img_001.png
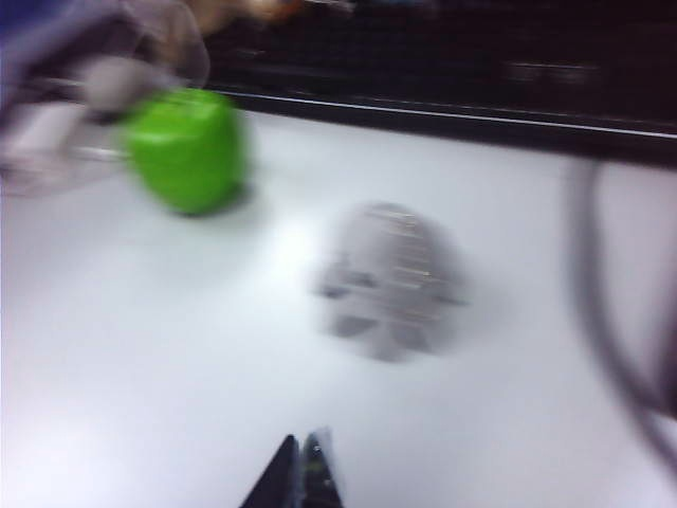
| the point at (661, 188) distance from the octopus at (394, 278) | 19.9 cm |
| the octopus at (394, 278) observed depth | 22.6 cm |
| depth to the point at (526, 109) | 32.7 cm |
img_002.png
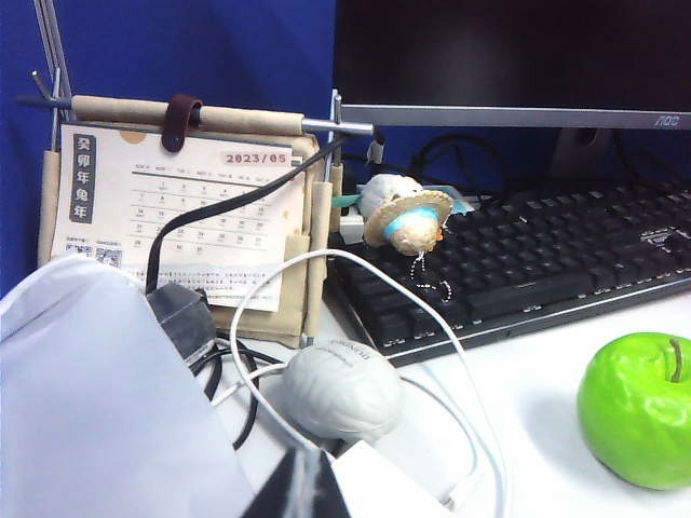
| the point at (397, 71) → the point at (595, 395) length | 26.6 cm |
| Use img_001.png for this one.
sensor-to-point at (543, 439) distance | 20.9 cm |
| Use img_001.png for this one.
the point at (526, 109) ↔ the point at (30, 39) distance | 48.7 cm |
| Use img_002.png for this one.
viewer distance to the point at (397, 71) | 38.1 cm |
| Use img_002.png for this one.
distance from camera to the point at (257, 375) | 31.7 cm |
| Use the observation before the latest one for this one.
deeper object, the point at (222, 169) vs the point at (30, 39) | the point at (30, 39) |
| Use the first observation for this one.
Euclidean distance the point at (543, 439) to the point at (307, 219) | 19.2 cm |
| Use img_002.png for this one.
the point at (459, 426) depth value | 30.3 cm |
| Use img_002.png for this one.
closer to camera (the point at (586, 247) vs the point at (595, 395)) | the point at (595, 395) |
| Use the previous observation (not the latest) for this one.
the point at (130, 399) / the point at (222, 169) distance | 14.7 cm |
